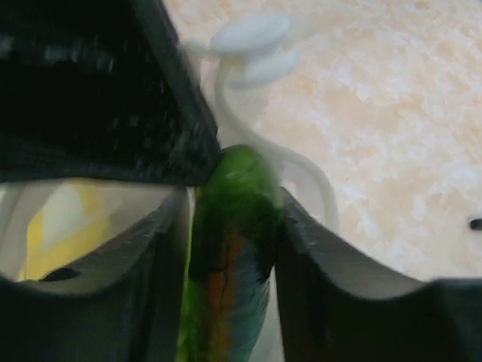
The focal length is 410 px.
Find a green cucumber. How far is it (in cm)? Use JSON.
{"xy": [232, 212], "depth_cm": 9.7}
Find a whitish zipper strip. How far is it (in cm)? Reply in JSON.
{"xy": [325, 181], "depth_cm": 37.0}
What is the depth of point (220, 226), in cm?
9.9
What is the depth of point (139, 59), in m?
0.066
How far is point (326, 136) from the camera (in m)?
0.393
